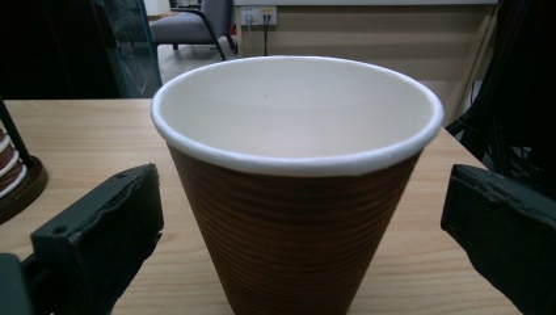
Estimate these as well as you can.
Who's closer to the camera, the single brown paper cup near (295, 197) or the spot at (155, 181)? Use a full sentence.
Comparing the single brown paper cup near (295, 197) and the spot at (155, 181), the smaller distance from the camera belongs to the single brown paper cup near (295, 197).
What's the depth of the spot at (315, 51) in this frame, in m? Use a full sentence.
Looking through the camera, the spot at (315, 51) is about 1.452 meters away.
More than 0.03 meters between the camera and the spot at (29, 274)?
yes
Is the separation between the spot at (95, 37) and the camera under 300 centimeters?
yes
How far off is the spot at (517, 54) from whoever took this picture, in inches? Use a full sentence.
The spot at (517, 54) has a depth from the camera of 40.5 inches.
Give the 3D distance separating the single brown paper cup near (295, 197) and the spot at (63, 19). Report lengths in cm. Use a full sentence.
Measured point to point, the single brown paper cup near (295, 197) and the spot at (63, 19) are 150.4 centimeters apart.
